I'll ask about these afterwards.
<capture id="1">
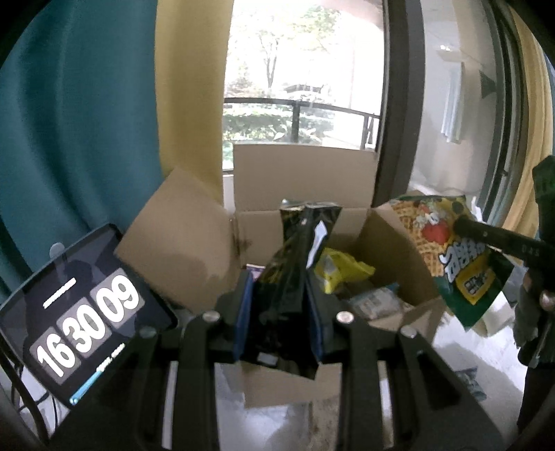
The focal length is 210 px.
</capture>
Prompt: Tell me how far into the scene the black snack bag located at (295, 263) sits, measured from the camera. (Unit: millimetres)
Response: 117

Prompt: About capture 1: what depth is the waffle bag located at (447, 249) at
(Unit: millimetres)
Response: 150

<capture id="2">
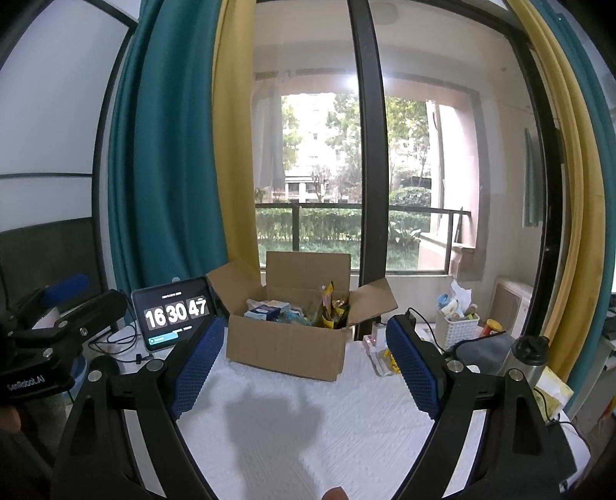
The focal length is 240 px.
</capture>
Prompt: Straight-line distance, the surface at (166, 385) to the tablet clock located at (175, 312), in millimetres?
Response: 617

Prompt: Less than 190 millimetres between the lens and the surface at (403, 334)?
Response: Yes

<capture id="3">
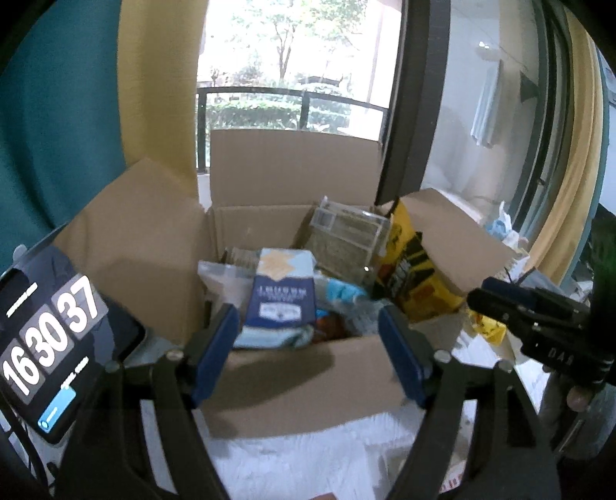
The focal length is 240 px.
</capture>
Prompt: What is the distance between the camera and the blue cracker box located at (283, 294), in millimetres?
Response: 181

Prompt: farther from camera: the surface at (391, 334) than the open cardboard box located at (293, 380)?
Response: No

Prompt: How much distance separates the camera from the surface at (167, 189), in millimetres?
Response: 233

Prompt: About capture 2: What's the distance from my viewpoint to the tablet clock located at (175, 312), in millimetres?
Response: 584

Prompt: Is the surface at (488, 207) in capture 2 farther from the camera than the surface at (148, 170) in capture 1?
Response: Yes

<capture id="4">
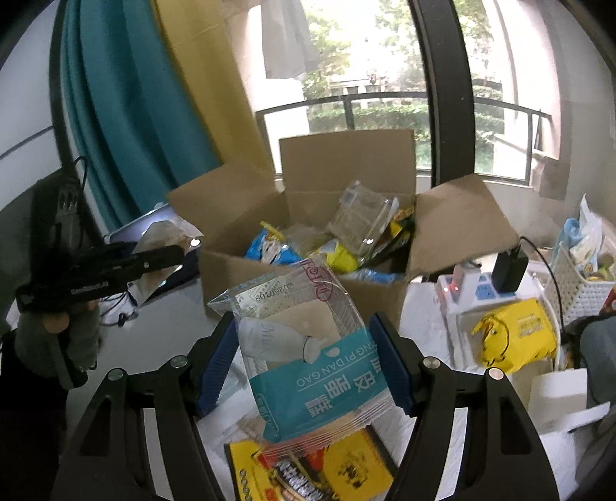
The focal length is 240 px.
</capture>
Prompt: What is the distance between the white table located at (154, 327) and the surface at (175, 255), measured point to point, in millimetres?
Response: 276

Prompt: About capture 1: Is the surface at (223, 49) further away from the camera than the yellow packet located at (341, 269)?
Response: No

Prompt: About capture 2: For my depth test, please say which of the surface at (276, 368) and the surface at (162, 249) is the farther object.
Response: surface at (162, 249)

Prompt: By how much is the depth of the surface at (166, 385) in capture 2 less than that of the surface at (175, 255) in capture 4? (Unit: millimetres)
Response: 126

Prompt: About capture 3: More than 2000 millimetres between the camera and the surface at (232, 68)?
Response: No

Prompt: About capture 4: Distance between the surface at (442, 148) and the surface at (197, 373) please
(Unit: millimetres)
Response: 399

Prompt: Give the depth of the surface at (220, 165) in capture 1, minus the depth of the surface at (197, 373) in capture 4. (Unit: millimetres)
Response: 223

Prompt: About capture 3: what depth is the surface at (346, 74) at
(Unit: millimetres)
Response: 1546

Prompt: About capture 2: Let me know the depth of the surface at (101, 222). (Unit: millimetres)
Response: 536

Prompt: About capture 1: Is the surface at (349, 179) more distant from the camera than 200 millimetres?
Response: Yes

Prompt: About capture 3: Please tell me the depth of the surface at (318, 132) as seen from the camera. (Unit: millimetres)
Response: 311

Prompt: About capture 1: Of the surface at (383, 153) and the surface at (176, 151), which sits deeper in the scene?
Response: surface at (383, 153)

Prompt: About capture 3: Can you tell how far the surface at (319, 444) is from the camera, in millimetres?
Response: 185

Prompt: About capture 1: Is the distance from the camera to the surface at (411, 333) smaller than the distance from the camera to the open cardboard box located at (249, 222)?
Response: Yes

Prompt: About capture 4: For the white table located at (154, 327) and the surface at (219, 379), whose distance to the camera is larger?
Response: white table located at (154, 327)

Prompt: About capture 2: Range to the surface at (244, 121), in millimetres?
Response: 546

